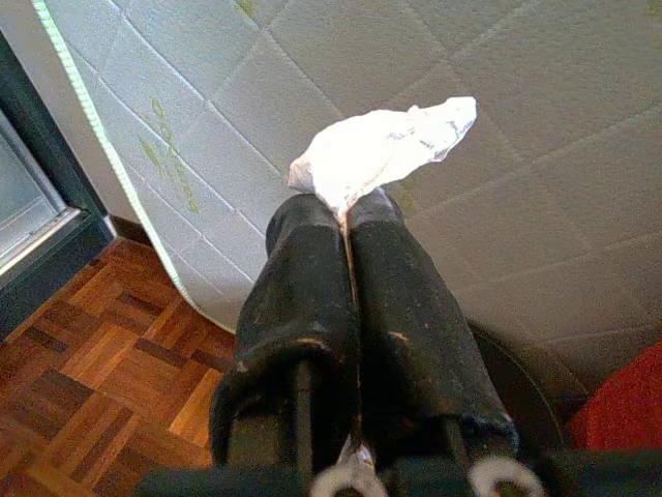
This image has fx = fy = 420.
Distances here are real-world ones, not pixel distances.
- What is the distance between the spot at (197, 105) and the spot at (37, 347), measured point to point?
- 70 cm.
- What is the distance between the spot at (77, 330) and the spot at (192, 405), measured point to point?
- 31 cm.
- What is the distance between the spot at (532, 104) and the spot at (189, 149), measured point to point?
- 34 cm.
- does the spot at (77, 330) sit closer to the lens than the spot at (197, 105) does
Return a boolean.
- False
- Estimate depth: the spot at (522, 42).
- 25 cm.
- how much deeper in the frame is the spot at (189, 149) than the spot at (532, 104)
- 19 cm.
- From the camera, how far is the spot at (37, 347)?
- 82 cm.
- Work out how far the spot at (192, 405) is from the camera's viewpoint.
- 73 cm.
